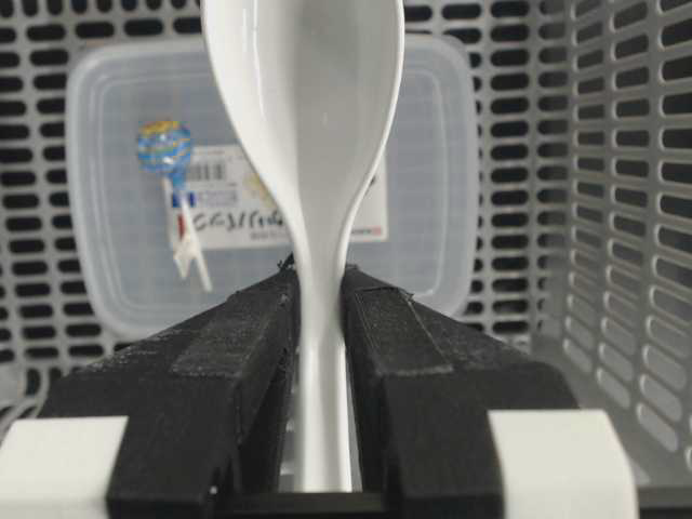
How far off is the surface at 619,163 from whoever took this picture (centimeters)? 37.7 centimeters
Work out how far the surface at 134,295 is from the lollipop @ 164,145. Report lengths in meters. 0.089 meters
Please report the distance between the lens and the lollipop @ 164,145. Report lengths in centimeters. 32.8 centimeters
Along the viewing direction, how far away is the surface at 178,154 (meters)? 0.333 meters
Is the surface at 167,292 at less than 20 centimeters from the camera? No
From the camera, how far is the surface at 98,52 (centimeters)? 34.2 centimeters
